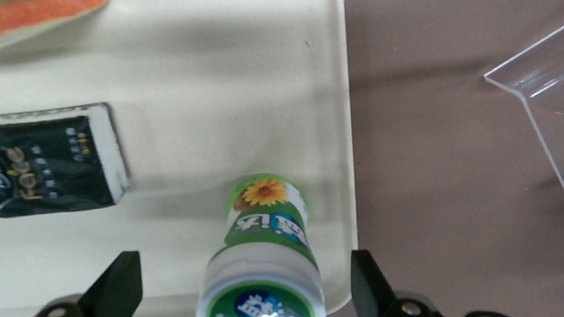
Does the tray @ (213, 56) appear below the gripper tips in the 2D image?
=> no
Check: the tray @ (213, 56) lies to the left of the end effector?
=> yes
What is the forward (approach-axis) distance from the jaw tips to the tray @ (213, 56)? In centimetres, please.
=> 4.6
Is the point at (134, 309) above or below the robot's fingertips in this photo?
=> below
